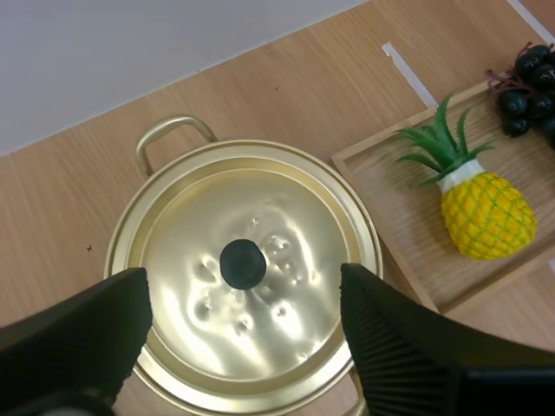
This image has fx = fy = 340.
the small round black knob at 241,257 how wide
2.6 cm
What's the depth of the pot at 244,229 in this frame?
21.6 cm
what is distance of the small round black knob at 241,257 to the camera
18.5 cm
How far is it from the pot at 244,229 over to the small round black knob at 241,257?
3.4 cm
